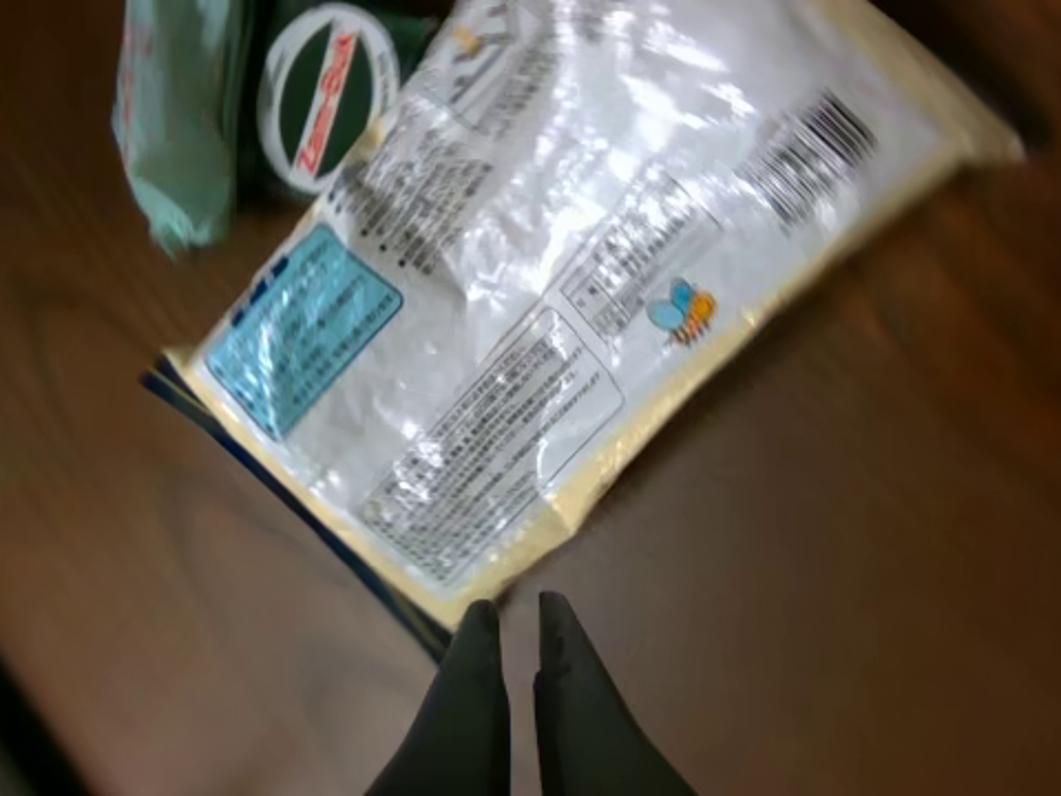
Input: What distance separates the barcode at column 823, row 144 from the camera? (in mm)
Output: 151 mm
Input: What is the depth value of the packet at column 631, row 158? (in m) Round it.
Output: 0.16 m
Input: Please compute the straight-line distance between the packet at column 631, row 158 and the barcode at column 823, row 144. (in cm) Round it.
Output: 4 cm
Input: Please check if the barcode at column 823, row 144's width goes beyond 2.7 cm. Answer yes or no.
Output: No
